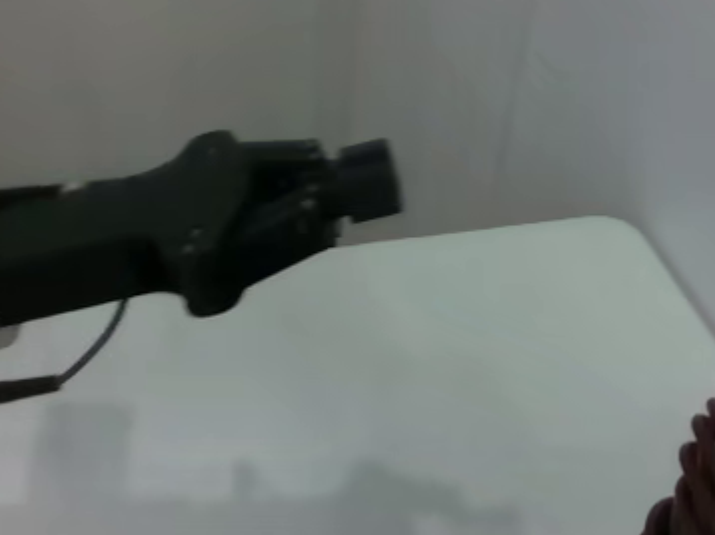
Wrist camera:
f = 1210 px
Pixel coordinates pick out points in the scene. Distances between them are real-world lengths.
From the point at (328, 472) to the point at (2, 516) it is 15.8 cm.
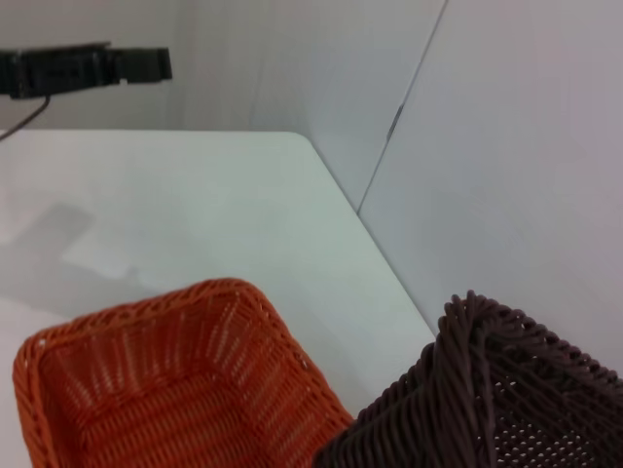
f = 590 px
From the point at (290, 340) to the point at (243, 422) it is 8.4 cm.
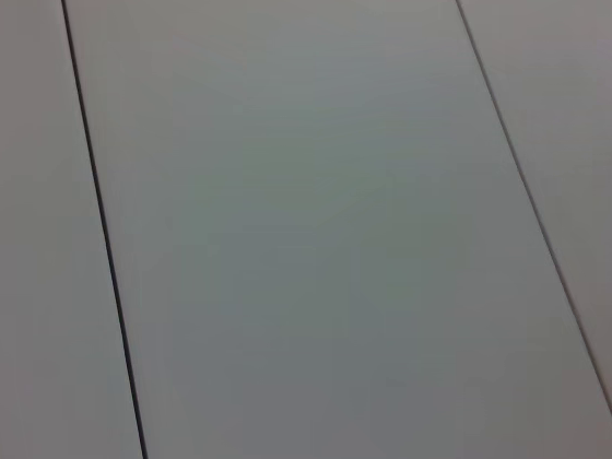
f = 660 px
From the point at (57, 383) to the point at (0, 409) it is 3.7 cm.
